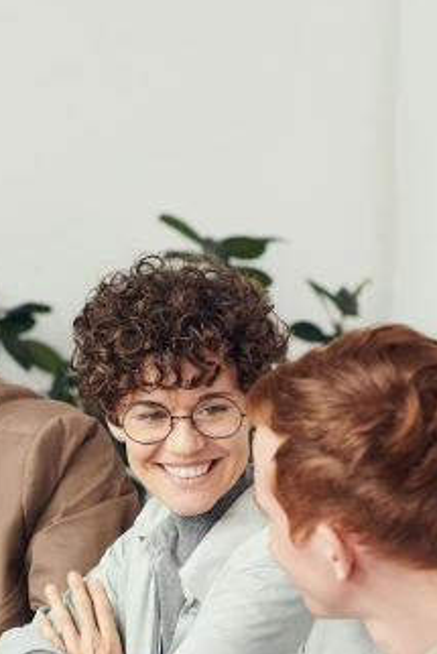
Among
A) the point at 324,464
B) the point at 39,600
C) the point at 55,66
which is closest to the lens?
the point at 324,464

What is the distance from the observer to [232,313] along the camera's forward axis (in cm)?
211

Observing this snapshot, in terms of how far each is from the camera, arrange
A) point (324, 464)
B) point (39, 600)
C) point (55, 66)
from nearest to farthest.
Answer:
point (324, 464)
point (39, 600)
point (55, 66)

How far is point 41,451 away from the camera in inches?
102

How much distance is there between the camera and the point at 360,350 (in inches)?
55.7

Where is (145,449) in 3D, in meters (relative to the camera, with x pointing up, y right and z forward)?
(-0.14, -0.09, 2.07)

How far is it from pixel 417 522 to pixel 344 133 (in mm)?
3566

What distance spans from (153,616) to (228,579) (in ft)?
0.58

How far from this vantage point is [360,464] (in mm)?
1373

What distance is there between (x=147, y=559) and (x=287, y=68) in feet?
9.33

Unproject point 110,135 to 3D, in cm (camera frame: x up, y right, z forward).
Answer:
(50, -28, 465)

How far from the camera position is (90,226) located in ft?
15.2

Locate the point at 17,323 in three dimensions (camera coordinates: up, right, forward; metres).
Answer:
(0.01, -0.51, 4.46)

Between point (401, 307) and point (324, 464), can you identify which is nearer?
point (324, 464)

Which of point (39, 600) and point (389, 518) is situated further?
point (39, 600)

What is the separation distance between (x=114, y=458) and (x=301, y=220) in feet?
7.49

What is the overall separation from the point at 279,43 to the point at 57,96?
2.08 feet

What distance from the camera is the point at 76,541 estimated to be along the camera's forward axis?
2.52m

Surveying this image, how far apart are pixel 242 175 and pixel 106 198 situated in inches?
15.3

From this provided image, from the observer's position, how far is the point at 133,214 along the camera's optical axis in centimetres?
468

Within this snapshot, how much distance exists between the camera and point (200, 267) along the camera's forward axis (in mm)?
2257

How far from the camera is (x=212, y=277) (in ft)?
7.11
